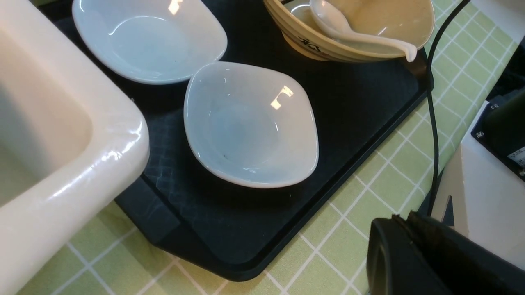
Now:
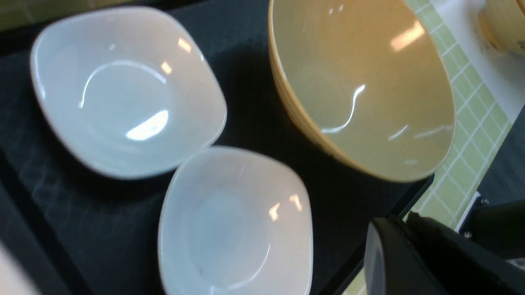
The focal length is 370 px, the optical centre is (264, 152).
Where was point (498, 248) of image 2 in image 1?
[512, 139]
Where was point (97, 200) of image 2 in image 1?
hidden
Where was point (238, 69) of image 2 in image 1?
[235, 16]
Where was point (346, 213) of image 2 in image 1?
[349, 117]
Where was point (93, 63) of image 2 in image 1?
[118, 17]
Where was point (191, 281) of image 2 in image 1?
[215, 159]
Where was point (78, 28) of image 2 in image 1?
out of view
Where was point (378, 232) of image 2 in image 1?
on the gripper
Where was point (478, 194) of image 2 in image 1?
[487, 102]
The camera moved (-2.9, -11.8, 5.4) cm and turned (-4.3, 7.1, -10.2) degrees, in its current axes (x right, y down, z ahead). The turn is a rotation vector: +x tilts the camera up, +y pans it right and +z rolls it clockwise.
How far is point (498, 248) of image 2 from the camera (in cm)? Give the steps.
Match in image 1: (512, 139)
Lens distortion: small
Without the rotation = (512, 139) rotated by (4.3, -7.1, 10.2) degrees = (452, 150)
Disparity in y = 150 − 248 = -98 px
Pixels from centre = 150 − 152 = -2 px
Depth = (focal length × move down − pixels from centre × move ahead) ÷ disparity = (370 × (-11.8) − (-2) × 5.4) ÷ (-98) = (-4366 − (-10.8)) ÷ (-98) = -4355.2 ÷ (-98) = 44.4 cm
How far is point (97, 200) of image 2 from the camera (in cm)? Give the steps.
Match in image 1: hidden, so can't triangulate
Depth by eye ≈ 25.8 cm
